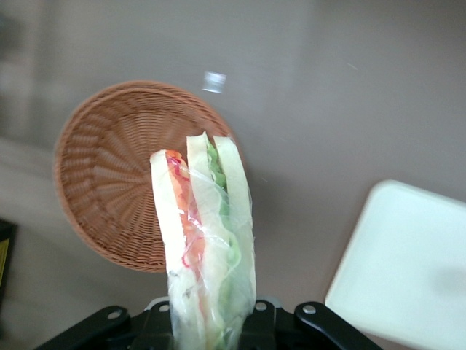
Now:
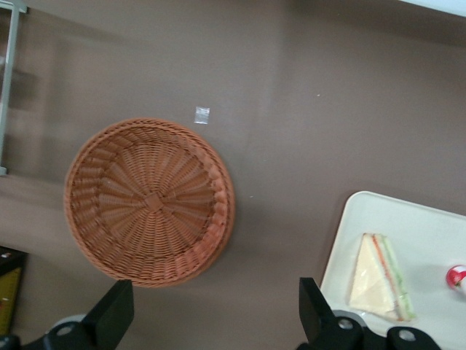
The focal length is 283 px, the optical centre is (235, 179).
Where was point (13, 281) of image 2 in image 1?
[2, 253]
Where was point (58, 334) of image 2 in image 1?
on the gripper
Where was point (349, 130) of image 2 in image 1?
[384, 110]
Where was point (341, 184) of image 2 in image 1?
[367, 172]
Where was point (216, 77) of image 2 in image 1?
[233, 37]
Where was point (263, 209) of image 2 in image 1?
[277, 194]
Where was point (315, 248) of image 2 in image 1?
[331, 241]
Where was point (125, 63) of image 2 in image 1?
[127, 13]
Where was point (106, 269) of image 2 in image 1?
[99, 249]
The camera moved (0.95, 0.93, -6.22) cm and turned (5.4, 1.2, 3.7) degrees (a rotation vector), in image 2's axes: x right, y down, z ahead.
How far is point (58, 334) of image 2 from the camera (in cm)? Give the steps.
Same point in image 1: it moves with the camera, so can't triangulate
Depth ≈ 9.8 cm
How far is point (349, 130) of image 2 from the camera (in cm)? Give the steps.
Same point in image 1: (384, 110)
Lens distortion: small
With the camera's turn undone = (384, 110) rotated by (-5.4, -1.2, -3.7) degrees = (370, 129)
Parallax in x = 370 − 349 = 21 px
Pixels from centre = 370 − 235 = 135 px
Depth = (focal length × move right − pixels from centre × move ahead) / parallax = (283 × 0.95 − 135 × (-6.22)) / 21 = (268.85 − (-839.7)) / 21 = 1108.55 / 21 = 52.8 cm
